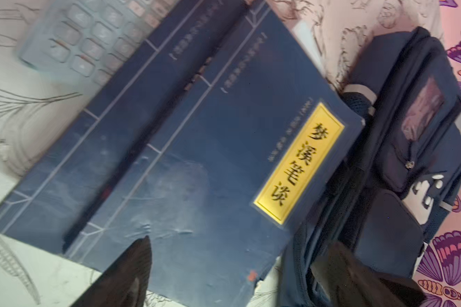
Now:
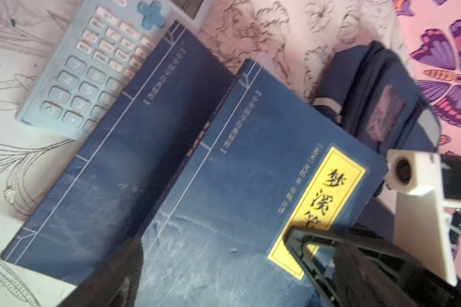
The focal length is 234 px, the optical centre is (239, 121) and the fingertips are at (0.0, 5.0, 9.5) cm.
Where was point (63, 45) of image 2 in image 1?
out of view
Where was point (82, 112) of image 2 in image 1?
[94, 59]
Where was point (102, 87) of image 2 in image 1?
[119, 32]
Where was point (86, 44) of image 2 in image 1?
out of view
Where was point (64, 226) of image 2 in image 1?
[64, 194]
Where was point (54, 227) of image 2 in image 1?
[52, 194]
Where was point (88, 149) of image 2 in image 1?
[99, 105]
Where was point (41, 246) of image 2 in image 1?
[35, 214]
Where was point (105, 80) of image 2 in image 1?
[123, 24]
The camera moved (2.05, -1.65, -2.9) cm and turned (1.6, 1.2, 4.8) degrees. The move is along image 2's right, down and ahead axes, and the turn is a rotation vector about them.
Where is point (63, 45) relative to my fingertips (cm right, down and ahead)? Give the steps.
In image 1: out of view, so can't triangulate
Estimated depth ~ 15.2 cm
Right of the camera ~ -11.5 cm
Down from the camera ~ -4.6 cm
Offset = (right, down, depth) - fingertips = (-11.5, -4.6, 15.2) - (0.0, 5.0, 9.5) = (-11.5, -9.6, 5.7) cm
Between the fingers? no
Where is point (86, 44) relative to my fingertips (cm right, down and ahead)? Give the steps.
In image 1: out of view, so can't triangulate
Estimated depth ~ 15.8 cm
Right of the camera ~ -10.3 cm
Down from the camera ~ -4.9 cm
Offset = (right, down, depth) - fingertips = (-10.3, -4.9, 15.8) - (0.0, 5.0, 9.5) = (-10.3, -9.9, 6.3) cm
Between the fingers? no
